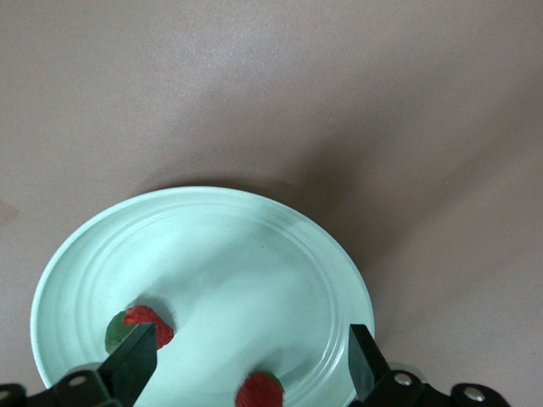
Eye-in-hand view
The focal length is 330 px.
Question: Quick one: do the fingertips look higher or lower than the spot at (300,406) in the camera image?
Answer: Higher.

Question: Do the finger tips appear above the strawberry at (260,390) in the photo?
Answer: Yes.

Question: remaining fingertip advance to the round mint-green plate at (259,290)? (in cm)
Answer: ~4.2 cm.

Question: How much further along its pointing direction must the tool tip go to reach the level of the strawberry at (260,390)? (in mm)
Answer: ~44 mm.

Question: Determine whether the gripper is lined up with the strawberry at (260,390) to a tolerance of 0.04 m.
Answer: No.

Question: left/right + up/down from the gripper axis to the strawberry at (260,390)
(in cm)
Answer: 0.2 cm to the right; 6.2 cm down.

